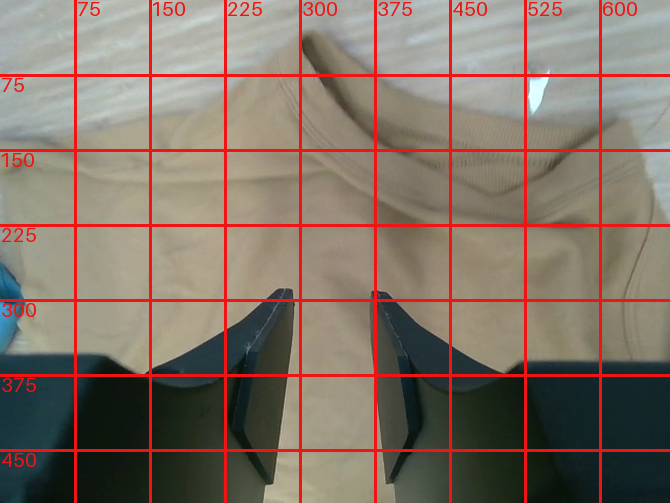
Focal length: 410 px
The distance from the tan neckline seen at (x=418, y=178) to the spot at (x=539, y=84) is 7.8 cm.
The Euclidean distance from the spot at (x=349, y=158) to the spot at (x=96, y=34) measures 23.2 cm.
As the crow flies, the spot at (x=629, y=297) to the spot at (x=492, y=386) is 21.7 cm.
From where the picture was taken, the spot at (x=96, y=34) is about 31.4 cm away.
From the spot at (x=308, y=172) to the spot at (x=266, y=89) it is 6.1 cm.
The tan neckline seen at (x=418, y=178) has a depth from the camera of 23.9 cm.
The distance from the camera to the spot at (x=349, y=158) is 25.0 cm.
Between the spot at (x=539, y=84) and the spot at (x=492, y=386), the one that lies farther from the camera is the spot at (x=539, y=84).
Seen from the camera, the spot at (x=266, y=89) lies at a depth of 26.7 cm.
